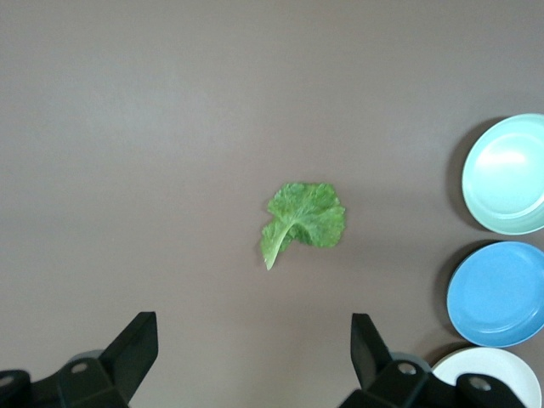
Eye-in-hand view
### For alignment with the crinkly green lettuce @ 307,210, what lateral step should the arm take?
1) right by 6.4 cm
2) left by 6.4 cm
1) right by 6.4 cm

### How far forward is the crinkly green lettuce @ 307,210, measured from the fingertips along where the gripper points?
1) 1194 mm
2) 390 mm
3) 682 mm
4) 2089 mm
2) 390 mm

